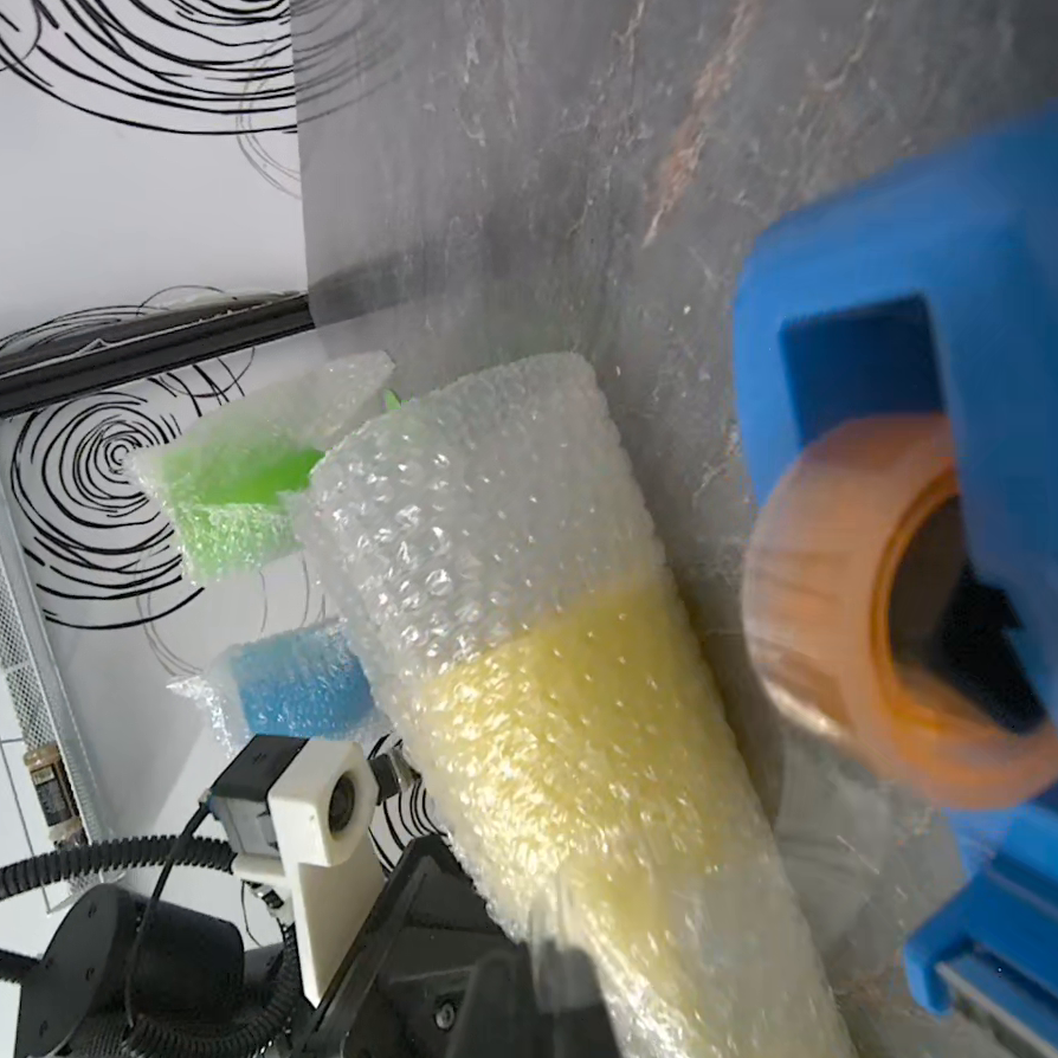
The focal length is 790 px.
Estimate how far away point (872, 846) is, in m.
0.201
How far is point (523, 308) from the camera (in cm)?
30.8
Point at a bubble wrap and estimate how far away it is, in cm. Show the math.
Pixel: (470, 520)
Edge pixels: (481, 888), (749, 783)
Span in pixels = √((749 − 481)² + (888 − 783)²) = 288 px
Real span ≈ 8.7 cm
Depth = focal length × real span ÷ span in pixels = 790 × 8.7 ÷ 288 = 23.9 cm
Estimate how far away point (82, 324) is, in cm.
85.1
